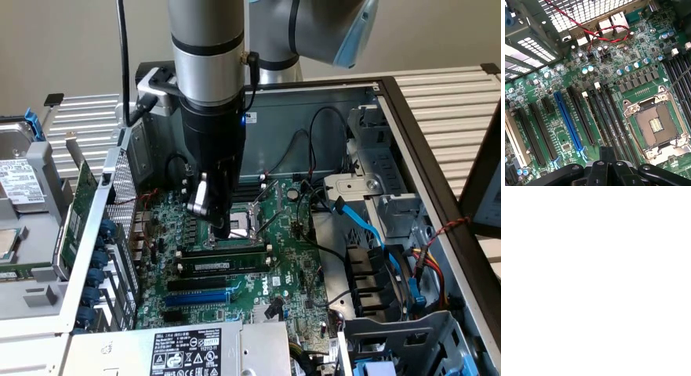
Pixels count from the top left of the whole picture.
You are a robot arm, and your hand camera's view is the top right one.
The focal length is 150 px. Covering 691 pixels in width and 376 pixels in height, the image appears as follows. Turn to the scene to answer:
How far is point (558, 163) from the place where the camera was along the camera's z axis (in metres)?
0.219

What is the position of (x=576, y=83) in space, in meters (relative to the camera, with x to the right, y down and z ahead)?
(-0.032, -0.015, 0.227)

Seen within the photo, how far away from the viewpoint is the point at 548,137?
0.736 feet

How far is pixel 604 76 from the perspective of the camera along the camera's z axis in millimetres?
227

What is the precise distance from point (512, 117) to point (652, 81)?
21.4cm

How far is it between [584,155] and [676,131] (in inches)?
5.39

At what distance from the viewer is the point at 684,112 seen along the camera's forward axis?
221 millimetres

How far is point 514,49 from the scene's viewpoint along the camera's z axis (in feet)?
0.475

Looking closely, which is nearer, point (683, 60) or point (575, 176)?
point (575, 176)

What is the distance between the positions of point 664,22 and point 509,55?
0.699ft

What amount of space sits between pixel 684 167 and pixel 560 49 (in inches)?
9.87

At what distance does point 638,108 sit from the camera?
0.223 meters

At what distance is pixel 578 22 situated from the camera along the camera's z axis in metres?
0.185

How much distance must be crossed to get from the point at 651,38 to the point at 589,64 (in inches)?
3.87

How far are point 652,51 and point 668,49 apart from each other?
2.1 centimetres

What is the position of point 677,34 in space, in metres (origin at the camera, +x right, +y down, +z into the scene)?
(0.117, -0.087, 0.226)

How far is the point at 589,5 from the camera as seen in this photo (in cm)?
16.0

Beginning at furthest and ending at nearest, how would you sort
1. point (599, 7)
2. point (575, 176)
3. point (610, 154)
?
point (599, 7), point (610, 154), point (575, 176)

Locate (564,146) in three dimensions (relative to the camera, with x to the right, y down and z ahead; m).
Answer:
(-0.049, 0.080, 0.225)

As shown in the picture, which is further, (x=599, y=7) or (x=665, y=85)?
(x=665, y=85)

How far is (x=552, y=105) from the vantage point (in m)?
0.227

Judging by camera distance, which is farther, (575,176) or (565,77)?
(565,77)

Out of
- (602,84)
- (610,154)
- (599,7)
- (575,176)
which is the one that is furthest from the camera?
(602,84)
